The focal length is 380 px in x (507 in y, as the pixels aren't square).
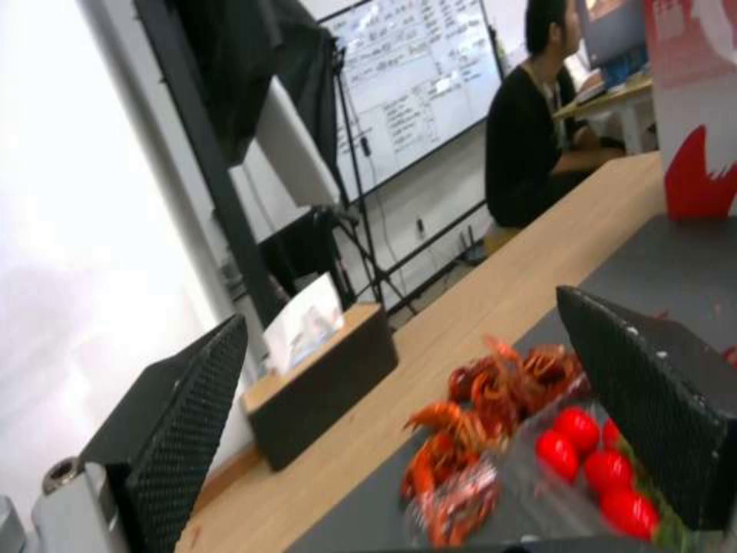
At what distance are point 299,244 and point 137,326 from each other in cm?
207.3

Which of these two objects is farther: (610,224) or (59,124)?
(610,224)

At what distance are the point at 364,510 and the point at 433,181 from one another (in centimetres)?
276.7

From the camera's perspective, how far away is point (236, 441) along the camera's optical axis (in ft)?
1.840

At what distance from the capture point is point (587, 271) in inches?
20.50

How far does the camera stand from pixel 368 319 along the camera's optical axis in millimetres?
551

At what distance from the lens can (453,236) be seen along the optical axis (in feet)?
10.197

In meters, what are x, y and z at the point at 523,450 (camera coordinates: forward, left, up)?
(0.299, -0.126, -0.103)

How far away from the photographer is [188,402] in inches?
3.30

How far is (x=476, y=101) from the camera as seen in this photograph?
2.890 m

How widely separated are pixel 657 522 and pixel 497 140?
5.745 feet

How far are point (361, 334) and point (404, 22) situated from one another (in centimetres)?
253.2

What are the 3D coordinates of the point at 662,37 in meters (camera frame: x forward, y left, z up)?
(0.461, -0.368, 0.226)

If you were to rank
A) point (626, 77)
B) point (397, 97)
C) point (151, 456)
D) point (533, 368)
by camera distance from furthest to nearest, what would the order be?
point (397, 97), point (626, 77), point (533, 368), point (151, 456)

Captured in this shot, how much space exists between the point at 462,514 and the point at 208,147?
1.992 ft

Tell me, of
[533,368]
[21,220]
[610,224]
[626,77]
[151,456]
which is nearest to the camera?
[151,456]

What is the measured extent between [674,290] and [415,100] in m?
2.495

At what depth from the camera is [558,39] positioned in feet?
5.161

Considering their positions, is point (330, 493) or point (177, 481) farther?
point (330, 493)

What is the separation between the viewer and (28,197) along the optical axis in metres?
0.478

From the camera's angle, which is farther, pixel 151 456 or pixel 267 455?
pixel 267 455

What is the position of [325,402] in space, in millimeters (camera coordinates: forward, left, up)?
(530, 59, -131)

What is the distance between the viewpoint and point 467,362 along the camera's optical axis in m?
0.495
